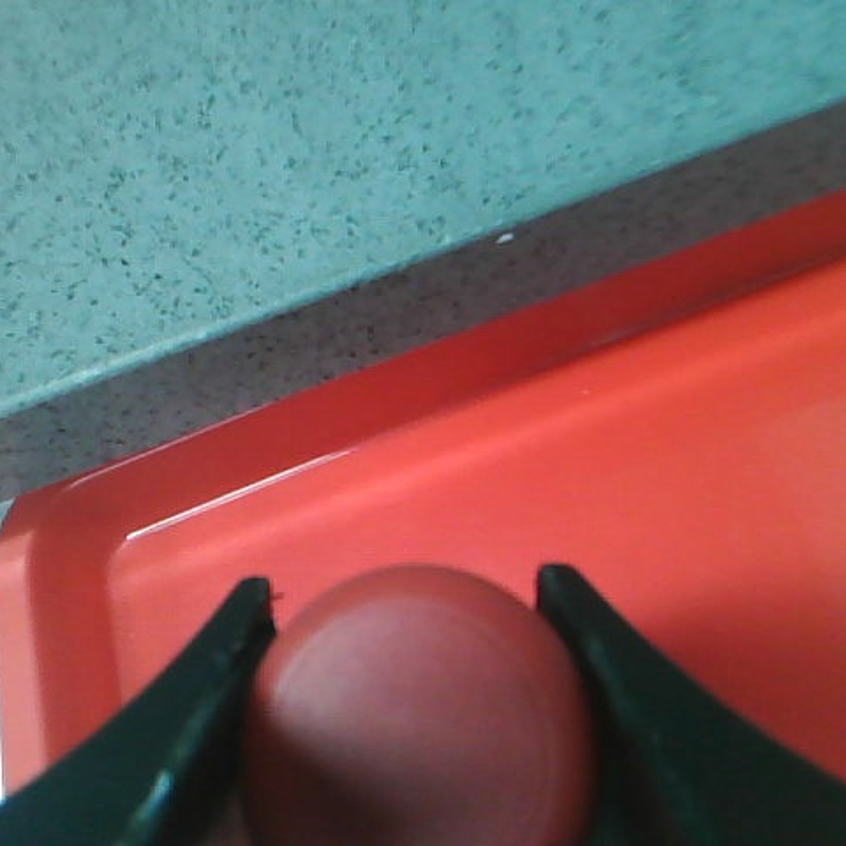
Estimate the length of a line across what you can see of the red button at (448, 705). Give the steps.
Physical span ≈ 3.3 cm
Edge pixels: (254, 705), (586, 705)
Span in pixels = 586 − 254 = 332 px
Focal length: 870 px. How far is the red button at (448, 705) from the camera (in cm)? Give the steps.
Distance = focal length × physical span / span in pixels = 870 × 3.3 / 332 = 8.6 cm
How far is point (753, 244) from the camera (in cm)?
26.1
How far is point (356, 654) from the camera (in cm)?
8.6
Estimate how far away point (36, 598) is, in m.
0.27
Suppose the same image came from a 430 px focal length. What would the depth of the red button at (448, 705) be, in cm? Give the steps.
Distance = focal length × physical span / span in pixels = 430 × 3.3 / 332 = 4.3 cm
